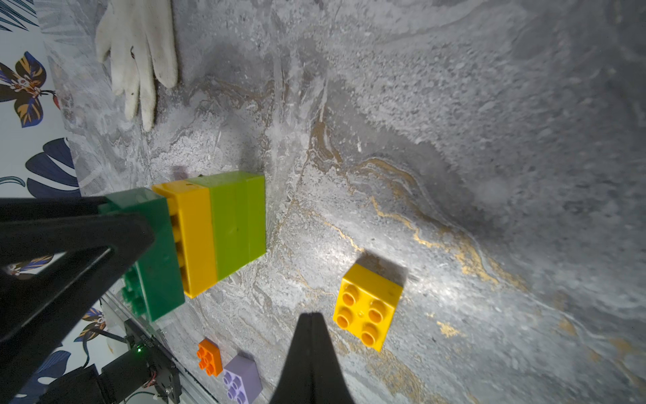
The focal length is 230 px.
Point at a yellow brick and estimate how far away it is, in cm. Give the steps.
Pixel: (368, 295)
Opposite edges: (338, 296), (392, 317)
Size in pixels = √((392 − 338)² + (317 − 296)²) = 58 px
Actual size ≈ 3.1 cm
Depth = focal length × actual size ÷ size in pixels = 230 × 3.1 ÷ 58 = 12.3 cm
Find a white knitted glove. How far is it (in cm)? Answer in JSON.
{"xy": [135, 35], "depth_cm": 22.6}
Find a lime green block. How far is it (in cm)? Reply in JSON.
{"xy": [236, 188], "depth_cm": 15.8}
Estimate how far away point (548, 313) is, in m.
0.101
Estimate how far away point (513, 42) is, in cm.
9.1
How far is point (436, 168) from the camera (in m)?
0.114
